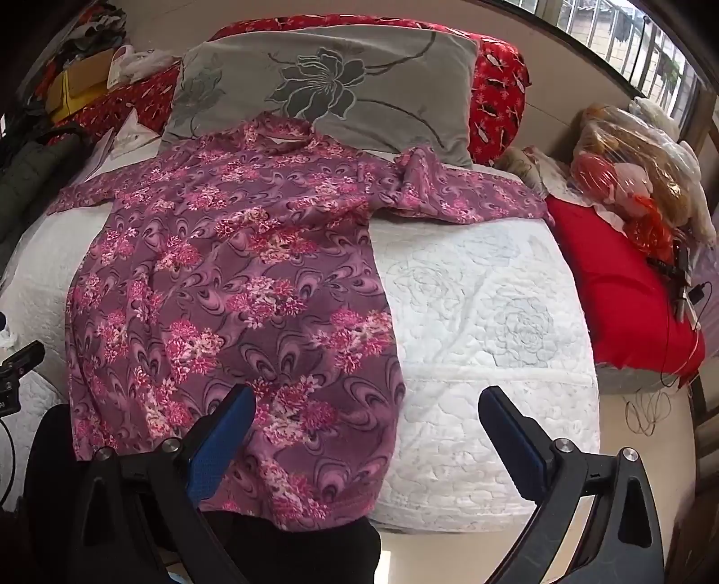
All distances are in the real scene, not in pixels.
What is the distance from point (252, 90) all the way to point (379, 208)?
1.167ft

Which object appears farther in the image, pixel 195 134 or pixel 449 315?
pixel 195 134

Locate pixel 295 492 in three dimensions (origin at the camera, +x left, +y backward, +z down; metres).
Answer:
(0.048, -0.160, 0.131)

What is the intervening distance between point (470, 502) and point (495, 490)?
27mm

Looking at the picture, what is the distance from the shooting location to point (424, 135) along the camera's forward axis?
413 mm

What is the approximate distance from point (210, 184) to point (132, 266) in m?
0.157

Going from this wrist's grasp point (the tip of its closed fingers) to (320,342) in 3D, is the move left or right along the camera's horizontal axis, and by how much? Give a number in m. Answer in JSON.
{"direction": "left", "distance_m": 0.036}

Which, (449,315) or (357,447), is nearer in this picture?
(357,447)

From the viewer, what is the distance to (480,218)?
33.1cm

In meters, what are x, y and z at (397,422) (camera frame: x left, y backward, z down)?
(-0.028, -0.209, 0.093)

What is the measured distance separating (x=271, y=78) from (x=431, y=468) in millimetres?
597

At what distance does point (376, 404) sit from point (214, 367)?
13.6 centimetres

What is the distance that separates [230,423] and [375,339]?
14.5 centimetres

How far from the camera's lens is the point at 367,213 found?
0.947 ft

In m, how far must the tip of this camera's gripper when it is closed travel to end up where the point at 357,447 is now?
0.087

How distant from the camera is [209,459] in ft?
0.223

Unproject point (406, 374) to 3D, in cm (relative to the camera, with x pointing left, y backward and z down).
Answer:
(-3.6, -22.4, 5.6)

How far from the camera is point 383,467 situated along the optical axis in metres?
0.185

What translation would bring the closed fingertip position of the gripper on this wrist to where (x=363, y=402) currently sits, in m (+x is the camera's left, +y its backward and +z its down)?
(0.001, -0.068, 0.034)

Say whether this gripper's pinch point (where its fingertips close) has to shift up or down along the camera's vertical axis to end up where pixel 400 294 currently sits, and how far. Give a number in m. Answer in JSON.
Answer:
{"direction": "up", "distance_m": 0.048}

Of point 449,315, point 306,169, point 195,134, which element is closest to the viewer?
point 449,315

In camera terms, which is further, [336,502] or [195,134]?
[195,134]

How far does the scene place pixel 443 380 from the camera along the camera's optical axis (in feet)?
0.736

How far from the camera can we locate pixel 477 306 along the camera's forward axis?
10.39 inches

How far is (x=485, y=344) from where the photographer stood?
245mm

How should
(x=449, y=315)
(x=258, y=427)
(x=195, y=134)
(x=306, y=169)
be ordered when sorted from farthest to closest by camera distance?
(x=195, y=134), (x=306, y=169), (x=449, y=315), (x=258, y=427)

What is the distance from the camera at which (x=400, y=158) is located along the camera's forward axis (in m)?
0.344
